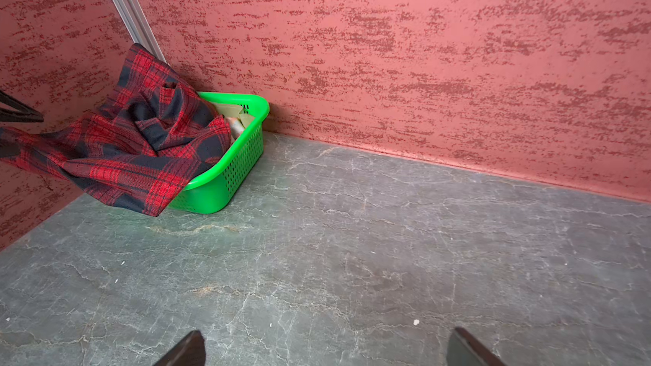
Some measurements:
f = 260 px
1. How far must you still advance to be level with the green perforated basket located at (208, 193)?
about 304 mm
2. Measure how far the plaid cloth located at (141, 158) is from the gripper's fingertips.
about 373 mm
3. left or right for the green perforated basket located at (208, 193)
left
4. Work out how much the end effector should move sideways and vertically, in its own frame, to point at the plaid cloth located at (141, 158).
left by 244 mm, down by 27 mm
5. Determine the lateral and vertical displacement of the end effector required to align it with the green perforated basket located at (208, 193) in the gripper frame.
left by 174 mm, down by 89 mm
